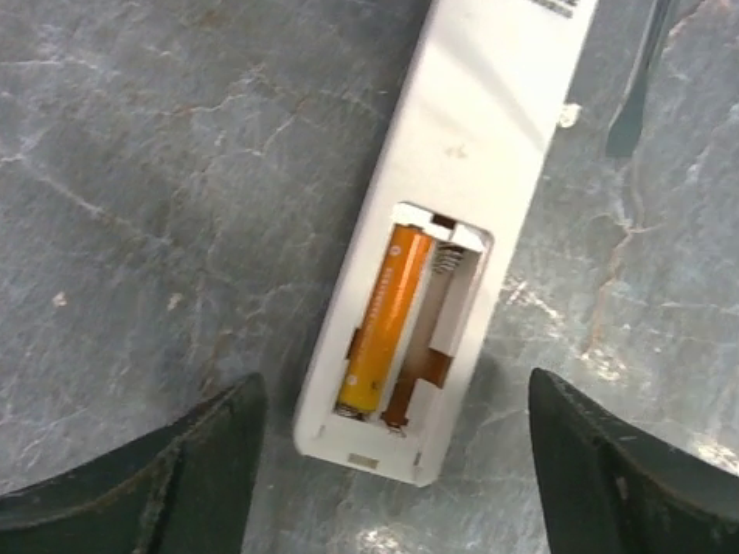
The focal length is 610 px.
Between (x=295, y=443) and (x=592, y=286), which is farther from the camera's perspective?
(x=592, y=286)

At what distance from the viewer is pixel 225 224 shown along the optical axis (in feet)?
0.50

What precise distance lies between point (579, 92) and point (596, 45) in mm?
13

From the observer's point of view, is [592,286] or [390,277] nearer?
[390,277]

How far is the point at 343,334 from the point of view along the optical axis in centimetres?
13.9

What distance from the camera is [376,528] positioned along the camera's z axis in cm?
15.7

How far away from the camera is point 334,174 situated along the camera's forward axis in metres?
0.15

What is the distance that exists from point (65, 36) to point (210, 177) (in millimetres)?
45

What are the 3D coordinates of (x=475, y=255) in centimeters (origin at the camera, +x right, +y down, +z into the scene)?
(2.5, -0.5, 14.2)

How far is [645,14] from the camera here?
0.16m

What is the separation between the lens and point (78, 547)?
65 millimetres

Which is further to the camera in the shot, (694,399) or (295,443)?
(694,399)

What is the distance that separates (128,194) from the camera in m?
0.15

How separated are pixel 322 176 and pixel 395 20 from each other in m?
0.04

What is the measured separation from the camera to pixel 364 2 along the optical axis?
0.15m

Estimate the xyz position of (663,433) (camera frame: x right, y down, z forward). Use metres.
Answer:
(0.084, 0.045, 0.166)

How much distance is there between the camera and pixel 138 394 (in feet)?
0.49

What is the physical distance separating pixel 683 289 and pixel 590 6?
3.14 inches

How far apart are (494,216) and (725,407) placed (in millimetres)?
95

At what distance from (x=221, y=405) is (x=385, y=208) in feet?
0.18

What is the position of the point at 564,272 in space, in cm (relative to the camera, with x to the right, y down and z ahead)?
(5.3, -0.1, 16.2)
